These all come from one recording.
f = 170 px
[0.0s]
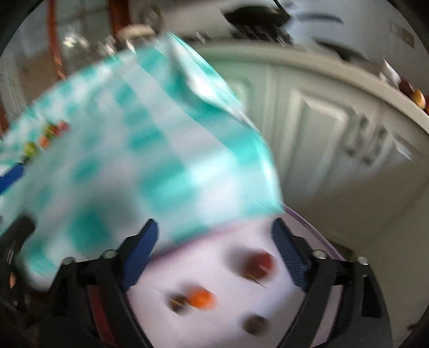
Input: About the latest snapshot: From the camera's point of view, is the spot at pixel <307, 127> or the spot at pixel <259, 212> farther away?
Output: The spot at pixel <307, 127>, by depth.
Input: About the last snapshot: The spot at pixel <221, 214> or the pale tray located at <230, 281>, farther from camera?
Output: The pale tray located at <230, 281>.
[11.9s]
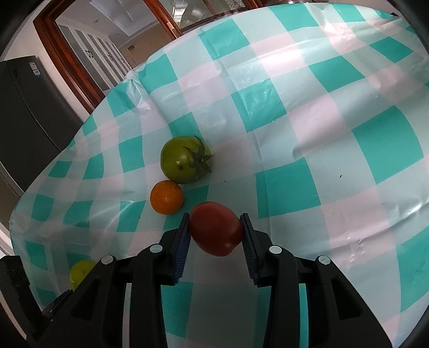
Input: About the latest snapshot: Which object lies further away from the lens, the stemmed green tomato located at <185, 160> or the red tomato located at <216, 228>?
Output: It's the stemmed green tomato.
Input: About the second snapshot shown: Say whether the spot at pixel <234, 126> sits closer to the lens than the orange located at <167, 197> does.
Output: Nope.
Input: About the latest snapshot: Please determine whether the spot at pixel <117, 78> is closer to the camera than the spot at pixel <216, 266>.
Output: Nope.
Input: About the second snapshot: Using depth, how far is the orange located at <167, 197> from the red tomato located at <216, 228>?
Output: They're about 9 cm apart.
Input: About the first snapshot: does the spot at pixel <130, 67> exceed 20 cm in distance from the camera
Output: Yep.
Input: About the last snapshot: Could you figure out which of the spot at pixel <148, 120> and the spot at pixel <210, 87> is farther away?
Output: The spot at pixel <148, 120> sits farther back.
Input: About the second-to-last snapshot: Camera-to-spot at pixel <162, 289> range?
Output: About 28 cm from the camera.
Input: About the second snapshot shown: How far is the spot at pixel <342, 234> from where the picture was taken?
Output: Its depth is about 9 cm.
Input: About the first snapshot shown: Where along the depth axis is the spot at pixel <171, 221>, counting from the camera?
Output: 21 cm.
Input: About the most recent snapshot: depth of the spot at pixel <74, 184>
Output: Approximately 25 cm.
